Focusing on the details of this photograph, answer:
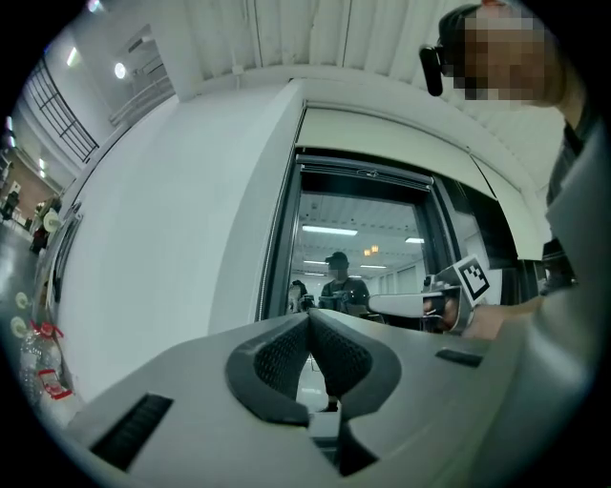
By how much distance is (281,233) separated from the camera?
0.54m

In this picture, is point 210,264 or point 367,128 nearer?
point 210,264

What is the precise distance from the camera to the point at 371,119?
80.3cm

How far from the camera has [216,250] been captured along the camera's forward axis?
0.803 feet

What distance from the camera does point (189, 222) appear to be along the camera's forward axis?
0.25 m

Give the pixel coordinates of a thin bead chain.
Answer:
(263, 274)

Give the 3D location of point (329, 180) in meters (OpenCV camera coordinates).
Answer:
(0.126, -0.325, 0.712)

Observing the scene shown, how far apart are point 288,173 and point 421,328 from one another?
0.69 m

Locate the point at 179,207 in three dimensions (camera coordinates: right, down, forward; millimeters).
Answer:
(-286, -80, 259)

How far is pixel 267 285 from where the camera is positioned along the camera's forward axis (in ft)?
1.49

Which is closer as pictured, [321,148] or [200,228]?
[200,228]

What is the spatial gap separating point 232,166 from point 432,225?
37.44 inches

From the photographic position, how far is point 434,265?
23.94 inches

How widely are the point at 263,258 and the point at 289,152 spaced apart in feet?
1.81

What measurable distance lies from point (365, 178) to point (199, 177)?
70.9cm

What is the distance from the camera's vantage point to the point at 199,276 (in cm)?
22.3

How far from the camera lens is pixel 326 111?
32.48 inches

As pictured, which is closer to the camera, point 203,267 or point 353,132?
point 203,267
